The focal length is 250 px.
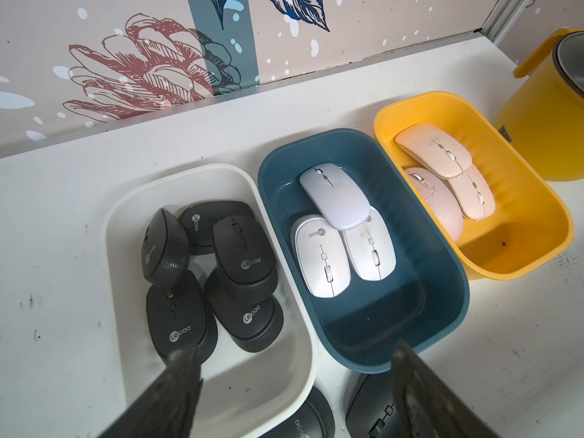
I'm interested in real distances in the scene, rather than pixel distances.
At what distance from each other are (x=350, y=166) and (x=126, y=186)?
31.9 centimetres

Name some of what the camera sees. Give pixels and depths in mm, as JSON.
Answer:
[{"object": "blue bin", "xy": [458, 288], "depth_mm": 250}, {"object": "yellow bin", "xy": [537, 212], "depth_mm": 313}]

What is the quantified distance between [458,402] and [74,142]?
0.505 metres

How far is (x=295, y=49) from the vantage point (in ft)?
1.463

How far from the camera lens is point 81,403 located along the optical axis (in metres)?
0.249

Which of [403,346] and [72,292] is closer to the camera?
[403,346]

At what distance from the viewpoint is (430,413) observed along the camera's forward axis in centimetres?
7.0

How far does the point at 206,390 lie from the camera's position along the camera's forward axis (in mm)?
254

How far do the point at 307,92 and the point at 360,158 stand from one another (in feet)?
0.592

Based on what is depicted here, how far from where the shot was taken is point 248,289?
0.239 meters

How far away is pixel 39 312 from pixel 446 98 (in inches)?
22.92

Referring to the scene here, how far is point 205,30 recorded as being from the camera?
36.9 cm

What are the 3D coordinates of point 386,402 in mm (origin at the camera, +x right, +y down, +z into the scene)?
(90, 163, 236)

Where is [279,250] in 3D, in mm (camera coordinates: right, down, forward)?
(-13, 30, 249)

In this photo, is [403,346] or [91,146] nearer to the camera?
[403,346]

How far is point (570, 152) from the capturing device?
32.8 centimetres

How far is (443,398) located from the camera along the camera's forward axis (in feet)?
0.223

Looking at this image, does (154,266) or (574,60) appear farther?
(574,60)
